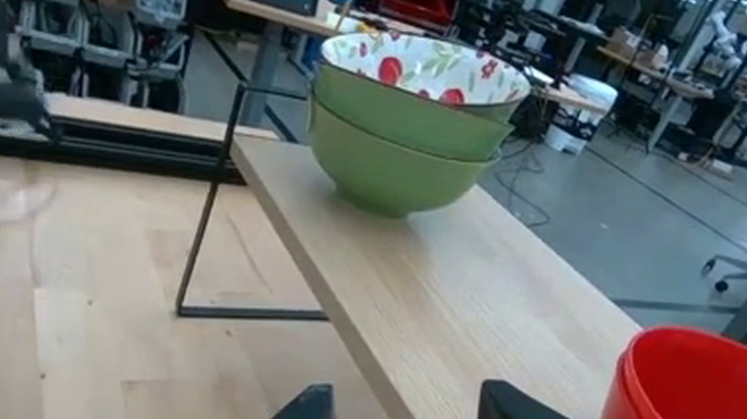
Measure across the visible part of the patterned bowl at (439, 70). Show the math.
Physical size ≈ 11.6 cm
Edges: (326, 40), (526, 95)
Size in pixels = √((526 - 326)² + (95 - 40)²) = 207 px
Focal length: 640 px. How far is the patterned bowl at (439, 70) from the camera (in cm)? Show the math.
Distance from the camera = focal length × physical size / size in pixels = 640 × 11.6 / 207 = 35.9 cm
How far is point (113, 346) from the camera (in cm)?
42.9
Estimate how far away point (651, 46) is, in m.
4.801
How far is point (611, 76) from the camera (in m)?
4.970
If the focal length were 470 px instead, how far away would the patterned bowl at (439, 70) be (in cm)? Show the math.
Distance from the camera = focal length × physical size / size in pixels = 470 × 11.6 / 207 = 26.3 cm
